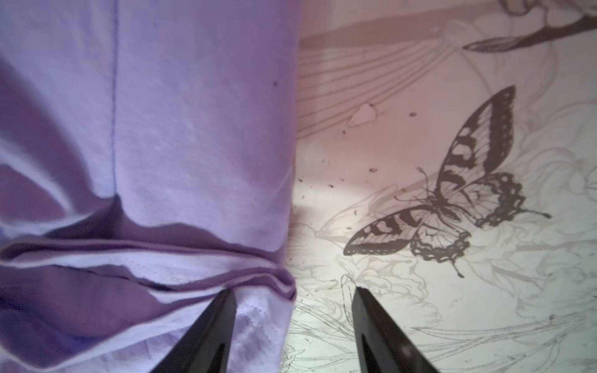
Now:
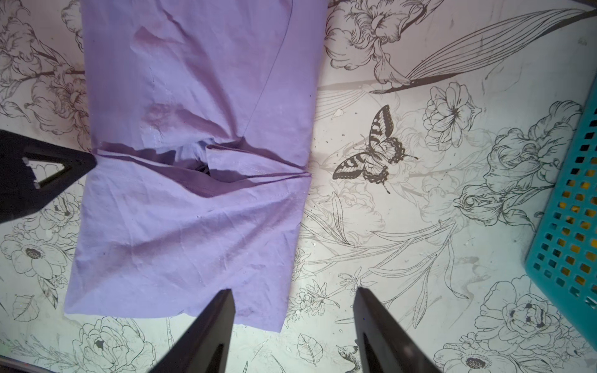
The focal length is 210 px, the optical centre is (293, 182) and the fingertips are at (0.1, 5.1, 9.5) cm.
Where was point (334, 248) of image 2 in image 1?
[344, 345]
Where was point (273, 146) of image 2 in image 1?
[194, 217]
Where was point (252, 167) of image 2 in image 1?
[156, 268]
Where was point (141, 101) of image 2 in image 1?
out of view
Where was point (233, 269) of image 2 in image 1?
out of view
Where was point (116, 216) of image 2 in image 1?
out of view
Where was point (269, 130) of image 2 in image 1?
[174, 185]
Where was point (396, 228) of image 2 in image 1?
[462, 324]
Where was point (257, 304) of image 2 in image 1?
out of view
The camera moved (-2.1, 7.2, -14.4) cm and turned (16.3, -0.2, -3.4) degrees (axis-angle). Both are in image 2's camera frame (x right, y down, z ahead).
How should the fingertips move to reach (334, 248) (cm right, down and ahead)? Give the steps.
Match in image 1: (344, 345)
Lens distortion: small
With the camera's turn undone = (344, 345) rotated by (-16.3, 0.2, 3.4) degrees = (347, 477)
Disparity in y = 477 - 248 = 229 px
Pixels from centre = 477 - 182 = 295 px
Depth = (focal length * move down - pixels from centre * move ahead) / disparity = (210 * 7.2 - 295 * (-14.4)) / 229 = (1512 - (-4248)) / 229 = 5760 / 229 = 25.2 cm
Right of the camera ~ 4.9 cm
Down from the camera ~ 7.4 cm
From the fingertips = (right, down, depth) - fingertips = (4.9, 7.4, 25.2) - (0.1, 5.1, 9.5) = (4.8, 2.3, 15.7) cm
If I closed now, would that point be between the fingertips? no
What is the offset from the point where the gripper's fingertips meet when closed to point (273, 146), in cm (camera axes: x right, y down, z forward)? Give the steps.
Match in image 1: (194, 217)
Lens distortion: small
With the camera's turn undone = (194, 217) rotated by (-16.3, 0.2, 3.4) degrees = (182, 276)
Disparity in y = 276 - 146 = 130 px
Pixels from centre = 276 - 182 = 94 px
Depth = (focal length * move down - pixels from centre * move ahead) / disparity = (210 * 7.2 - 94 * (-14.4)) / 130 = (1512 - (-1353.6)) / 130 = 2865.6 / 130 = 22.0 cm
Right of the camera ~ -2.1 cm
Down from the camera ~ -3.6 cm
From the fingertips = (right, down, depth) - fingertips = (-2.1, -3.6, 22.0) - (0.1, 5.1, 9.5) = (-2.2, -8.7, 12.5) cm
If I closed now, would that point be between the fingertips? no
